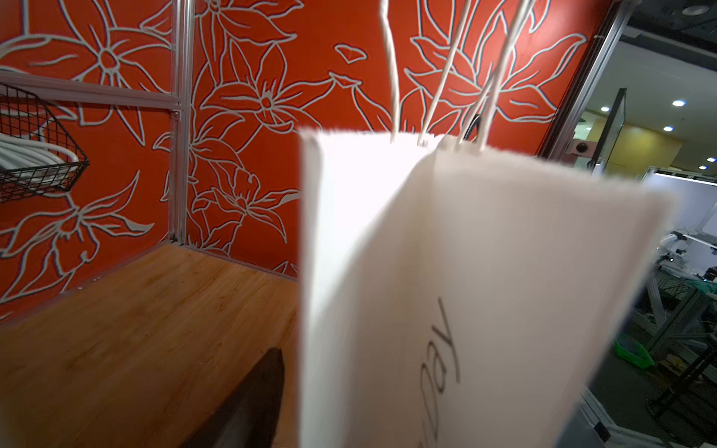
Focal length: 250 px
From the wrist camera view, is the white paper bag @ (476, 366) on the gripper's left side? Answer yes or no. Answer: no
